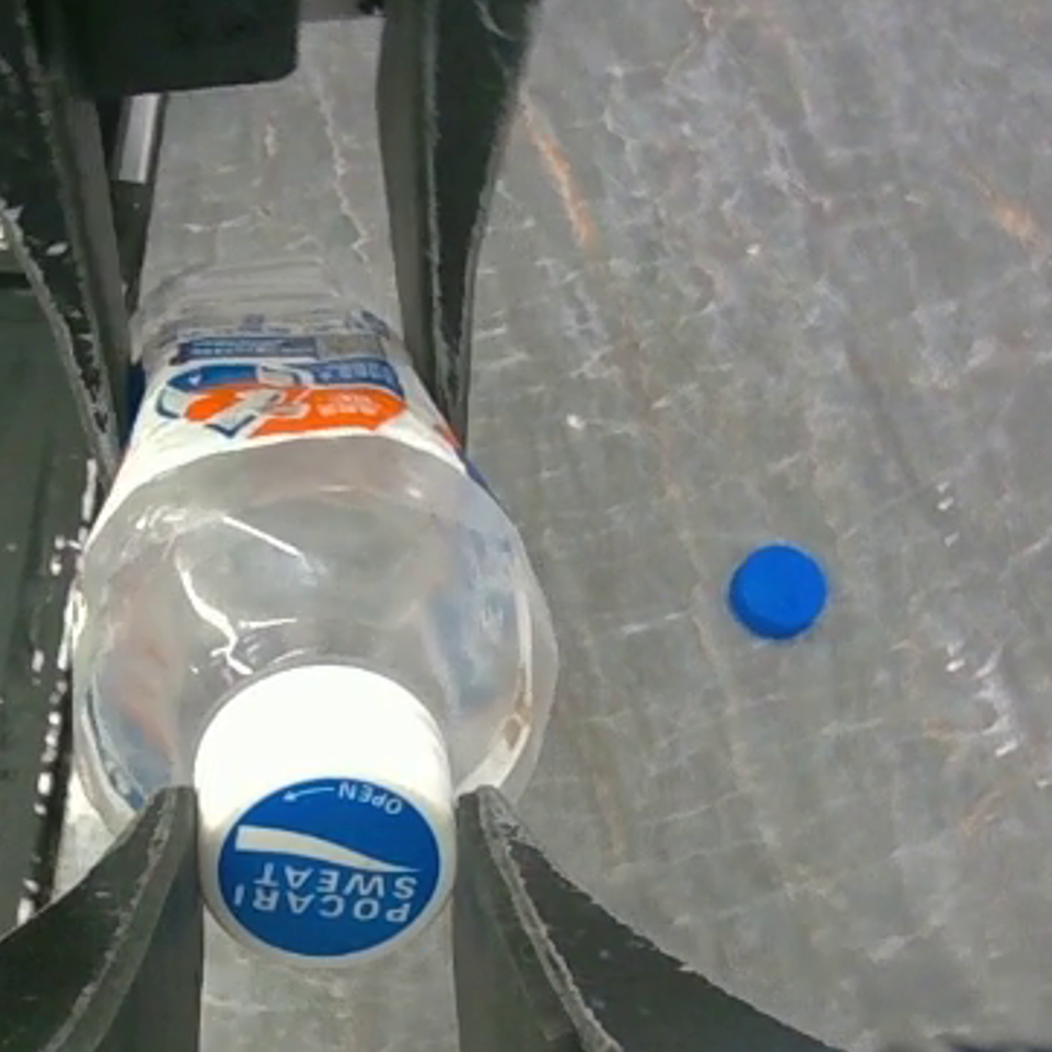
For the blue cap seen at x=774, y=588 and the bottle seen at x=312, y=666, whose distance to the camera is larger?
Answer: The blue cap
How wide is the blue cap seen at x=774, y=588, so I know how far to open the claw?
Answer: 0.032 metres
